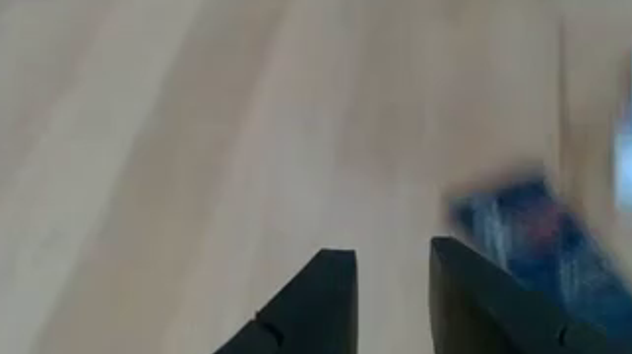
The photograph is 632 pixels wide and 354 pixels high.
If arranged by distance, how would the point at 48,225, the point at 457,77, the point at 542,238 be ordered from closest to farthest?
the point at 542,238 → the point at 48,225 → the point at 457,77

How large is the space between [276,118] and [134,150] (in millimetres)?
65

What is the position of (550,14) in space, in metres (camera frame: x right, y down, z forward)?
(0.122, -0.085, 0.326)

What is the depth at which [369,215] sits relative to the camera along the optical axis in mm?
262

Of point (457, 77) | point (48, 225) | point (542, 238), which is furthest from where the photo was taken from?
point (457, 77)

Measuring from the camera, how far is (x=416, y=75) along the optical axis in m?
0.305

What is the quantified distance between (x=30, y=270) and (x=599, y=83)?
0.864ft

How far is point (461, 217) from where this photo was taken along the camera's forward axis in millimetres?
255

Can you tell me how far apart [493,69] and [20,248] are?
0.225 m

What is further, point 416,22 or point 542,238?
point 416,22

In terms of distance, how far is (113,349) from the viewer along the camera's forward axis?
0.234 m

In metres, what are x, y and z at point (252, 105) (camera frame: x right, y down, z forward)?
(-0.029, -0.034, 0.300)

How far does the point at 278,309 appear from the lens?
7.9 centimetres

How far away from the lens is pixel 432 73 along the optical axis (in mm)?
306

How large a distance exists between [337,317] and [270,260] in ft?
0.581

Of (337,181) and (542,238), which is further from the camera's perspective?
(337,181)

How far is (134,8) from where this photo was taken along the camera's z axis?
345 millimetres

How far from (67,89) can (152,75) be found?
41mm

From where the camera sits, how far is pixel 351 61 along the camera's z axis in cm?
31.3

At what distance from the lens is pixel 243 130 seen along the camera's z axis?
291 millimetres

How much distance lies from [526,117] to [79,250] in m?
0.201

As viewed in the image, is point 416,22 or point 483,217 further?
point 416,22

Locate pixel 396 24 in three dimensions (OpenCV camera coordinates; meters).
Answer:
(0.042, -0.079, 0.327)
